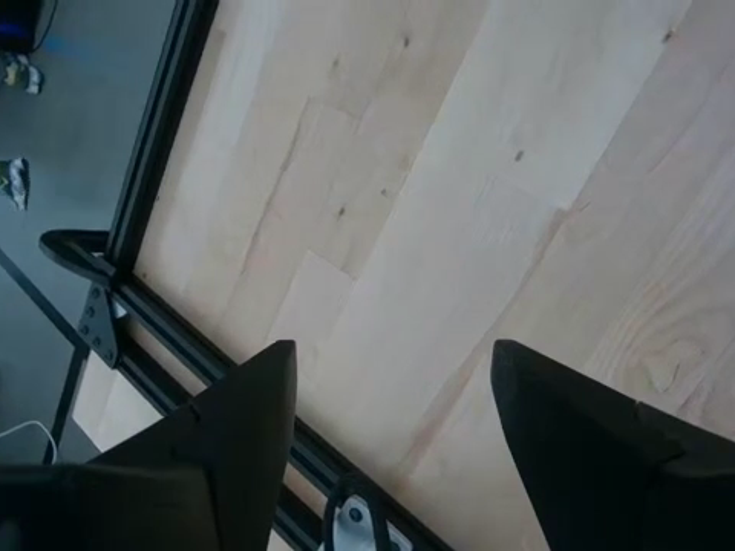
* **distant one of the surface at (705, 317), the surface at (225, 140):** The surface at (225, 140).
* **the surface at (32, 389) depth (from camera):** 218 centimetres.
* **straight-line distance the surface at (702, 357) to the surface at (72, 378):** 229 centimetres.
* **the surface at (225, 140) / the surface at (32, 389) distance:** 237 centimetres.
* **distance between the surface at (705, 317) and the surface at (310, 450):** 25 centimetres.
